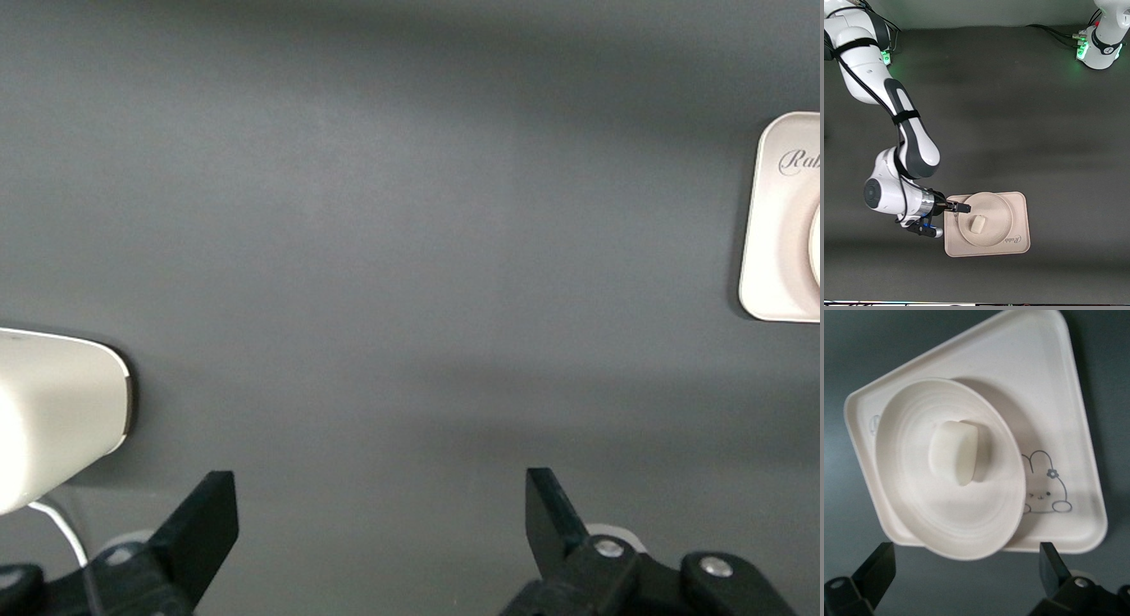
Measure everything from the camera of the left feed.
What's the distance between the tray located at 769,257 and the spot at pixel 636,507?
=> 32.2 centimetres
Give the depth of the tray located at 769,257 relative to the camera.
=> 53.6 centimetres
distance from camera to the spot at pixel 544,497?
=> 12.9 centimetres
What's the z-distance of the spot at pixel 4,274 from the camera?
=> 55.9 centimetres
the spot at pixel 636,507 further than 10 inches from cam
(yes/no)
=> yes
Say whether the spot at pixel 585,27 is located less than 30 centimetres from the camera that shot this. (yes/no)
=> no
